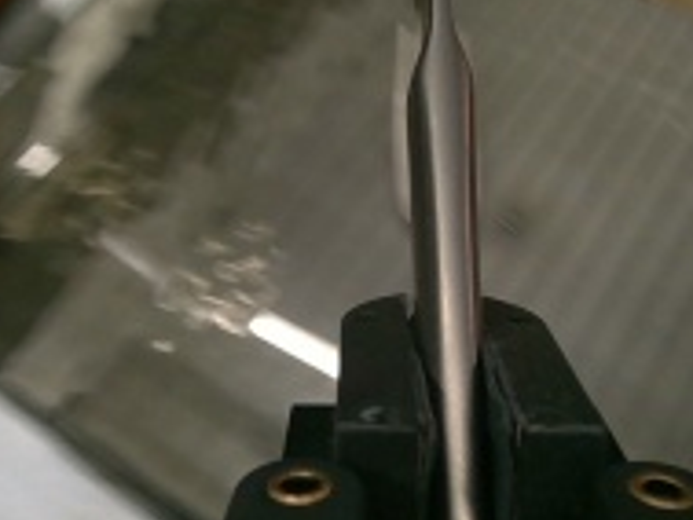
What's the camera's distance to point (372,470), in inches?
Approx. 3.0 in

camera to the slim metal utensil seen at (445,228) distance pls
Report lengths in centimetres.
Approx. 10.8 cm

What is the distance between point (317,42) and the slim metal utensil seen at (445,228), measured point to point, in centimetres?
Approx. 19.1 cm

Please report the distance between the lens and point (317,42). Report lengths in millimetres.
Approx. 283 mm

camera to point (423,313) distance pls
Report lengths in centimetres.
Approx. 10.1 cm

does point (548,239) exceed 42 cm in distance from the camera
No

